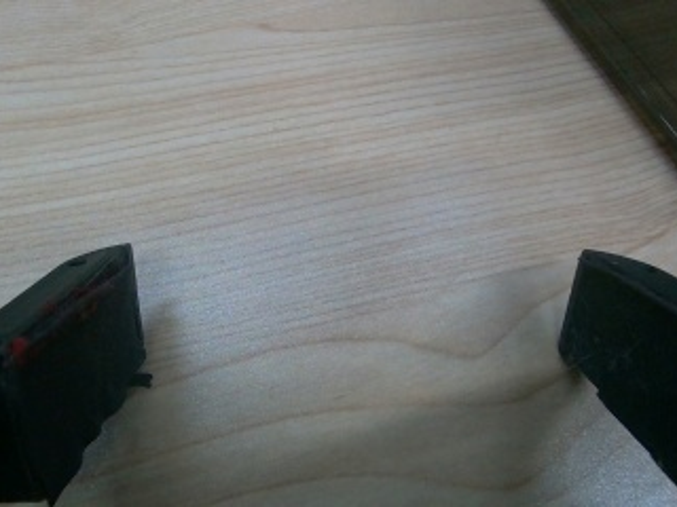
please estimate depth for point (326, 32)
17.7 centimeters
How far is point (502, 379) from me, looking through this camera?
13.3 centimeters
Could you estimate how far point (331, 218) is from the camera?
14.6 centimeters
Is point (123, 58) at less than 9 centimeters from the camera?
no
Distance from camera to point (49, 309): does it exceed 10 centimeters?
no
